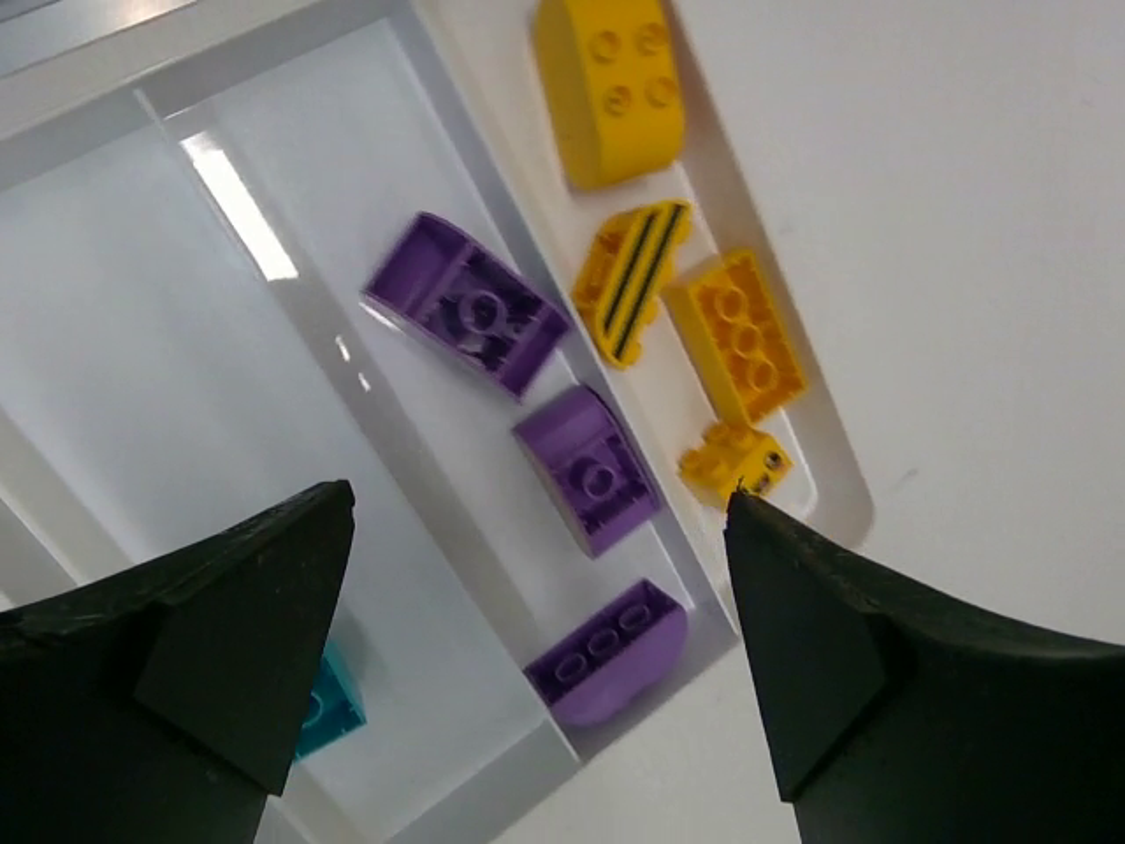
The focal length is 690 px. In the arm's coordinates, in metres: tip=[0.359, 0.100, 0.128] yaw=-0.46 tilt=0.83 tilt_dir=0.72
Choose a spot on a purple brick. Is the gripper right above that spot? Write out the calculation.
Purple brick: at (440, 282)
Spot straight below the gripper: (429, 436)
Error right in the picture ~ -0.004 m
Error up in the picture ~ 0.051 m
Picture right, in the arm's axes = (cos(yaw), sin(yaw)) = (cos(-0.46), sin(-0.46)) = (0.896, -0.444)
Picture up, in the arm's axes = (-sin(yaw), cos(yaw)) = (0.444, 0.896)
Move = error right * picture right + error up * picture up = -0.004 * (0.896, -0.444) + 0.051 * (0.444, 0.896) = (0.019, 0.047) m
Target = tip + move = (0.359, 0.100) + (0.019, 0.047) = (0.378, 0.147) m
Length of the move = sqrt(0.019**2 + 0.047**2) = 0.051 m
Lined up (within 0.02 m)? 0.051 >= 0.02, so no
